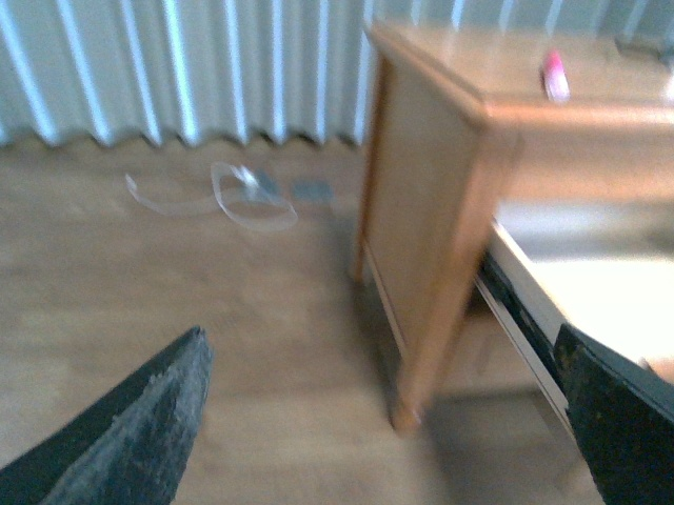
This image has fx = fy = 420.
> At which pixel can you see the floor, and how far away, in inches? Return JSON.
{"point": [158, 295], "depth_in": 34.2}
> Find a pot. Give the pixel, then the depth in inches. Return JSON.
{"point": null, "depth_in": null}
